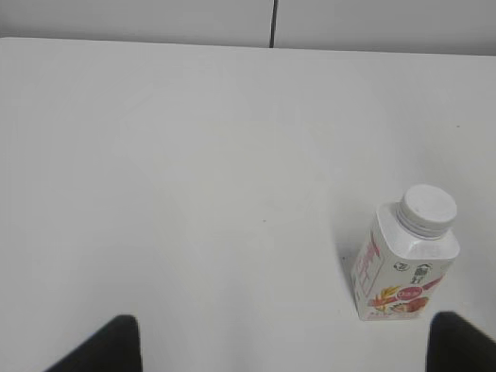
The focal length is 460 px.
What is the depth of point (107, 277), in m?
0.41
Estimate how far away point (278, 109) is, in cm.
60.7
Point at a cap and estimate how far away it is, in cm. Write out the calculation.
Pixel: (426, 208)
Edge pixels: (403, 197), (451, 224)
Apparent size = √((451 − 403)² + (224 − 197)²) = 55 px
Real size ≈ 3.8 cm
Distance from the camera = focal length × real size ÷ apparent size = 460 × 3.8 ÷ 55 = 31.8 cm
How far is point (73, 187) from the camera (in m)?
0.48
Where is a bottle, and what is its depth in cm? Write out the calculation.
Pixel: (409, 250)
Edge pixels: (366, 239), (444, 272)
Apparent size = √((444 − 366)² + (272 − 239)²) = 85 px
Real size ≈ 6.3 cm
Distance from the camera = focal length × real size ÷ apparent size = 460 × 6.3 ÷ 85 = 34.1 cm
